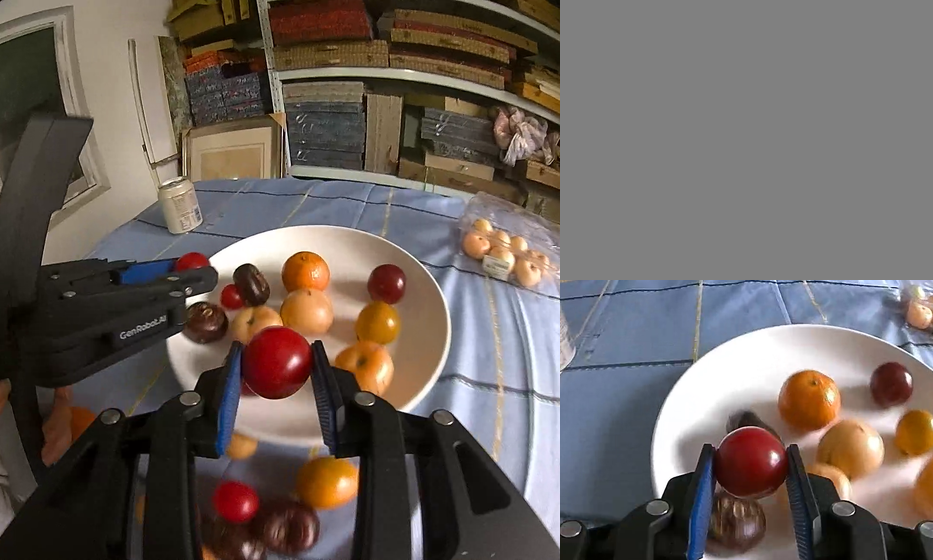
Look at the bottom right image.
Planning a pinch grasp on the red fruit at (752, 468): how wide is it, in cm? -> 2.8
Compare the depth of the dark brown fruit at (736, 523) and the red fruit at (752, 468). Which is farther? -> dark brown fruit
